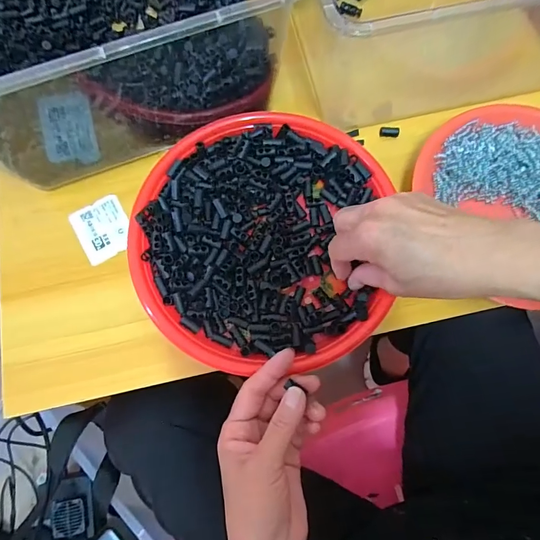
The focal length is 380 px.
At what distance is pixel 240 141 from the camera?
36.0cm

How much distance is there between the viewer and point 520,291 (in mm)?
229

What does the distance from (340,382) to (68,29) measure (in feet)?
2.52

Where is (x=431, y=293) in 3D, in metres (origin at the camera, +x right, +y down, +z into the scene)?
(0.110, 0.016, 0.258)

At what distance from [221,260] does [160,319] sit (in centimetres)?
7.3

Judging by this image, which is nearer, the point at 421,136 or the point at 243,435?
the point at 243,435

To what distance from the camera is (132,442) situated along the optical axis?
1.217ft

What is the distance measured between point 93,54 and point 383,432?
1.660 ft

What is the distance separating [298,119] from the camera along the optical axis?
0.37 m

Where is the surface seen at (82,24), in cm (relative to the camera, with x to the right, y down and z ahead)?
(-19.9, -26.1, 40.5)

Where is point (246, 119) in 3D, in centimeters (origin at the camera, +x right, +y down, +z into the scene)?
(-2.3, -14.6, 36.9)

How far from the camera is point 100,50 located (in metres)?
0.24

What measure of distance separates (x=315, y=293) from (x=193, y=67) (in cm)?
24.5

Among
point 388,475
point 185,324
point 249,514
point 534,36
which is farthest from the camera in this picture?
point 388,475

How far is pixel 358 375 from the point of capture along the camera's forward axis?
811mm

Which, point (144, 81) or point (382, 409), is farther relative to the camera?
point (382, 409)

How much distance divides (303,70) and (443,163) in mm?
178

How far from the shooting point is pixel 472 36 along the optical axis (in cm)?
40.7

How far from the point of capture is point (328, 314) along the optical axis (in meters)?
0.35

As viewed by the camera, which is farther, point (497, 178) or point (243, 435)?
point (497, 178)

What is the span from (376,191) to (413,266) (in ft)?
0.40

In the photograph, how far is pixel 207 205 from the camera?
1.144 ft

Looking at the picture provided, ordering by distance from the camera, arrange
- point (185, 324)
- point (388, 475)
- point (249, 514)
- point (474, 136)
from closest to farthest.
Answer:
point (249, 514) < point (185, 324) < point (474, 136) < point (388, 475)
